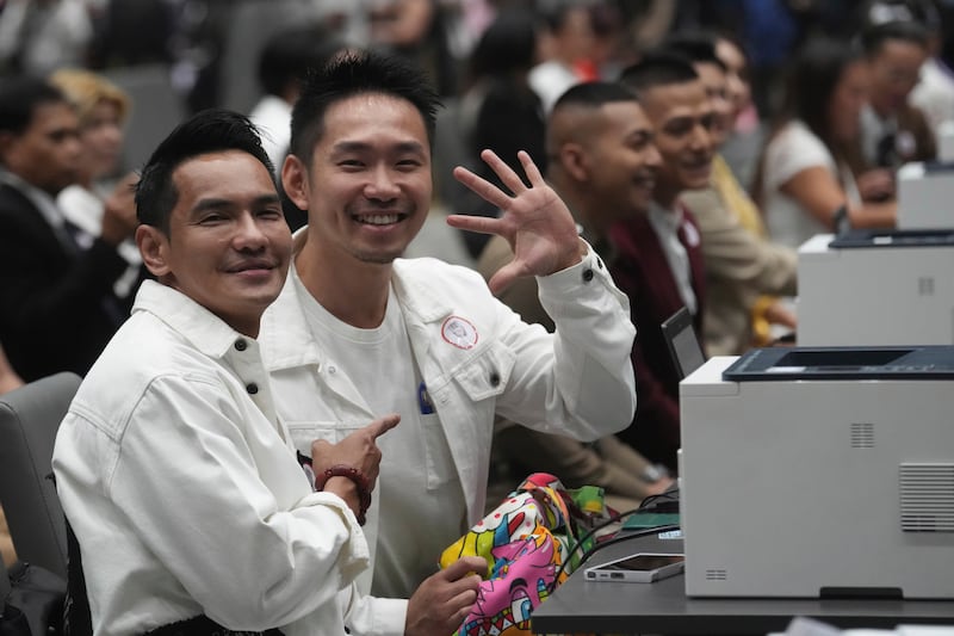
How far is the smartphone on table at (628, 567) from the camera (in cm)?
496.5
